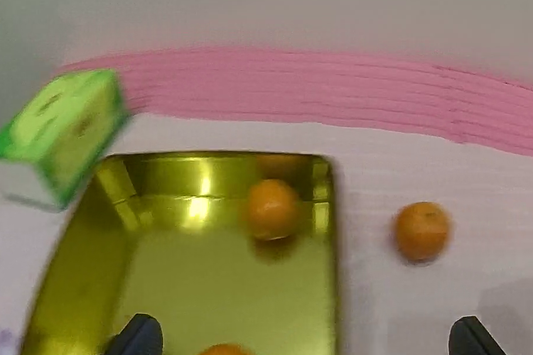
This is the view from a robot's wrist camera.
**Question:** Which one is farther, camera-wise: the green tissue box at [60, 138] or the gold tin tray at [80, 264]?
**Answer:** From the camera's viewpoint, the farther of the green tissue box at [60, 138] and the gold tin tray at [80, 264] is the green tissue box.

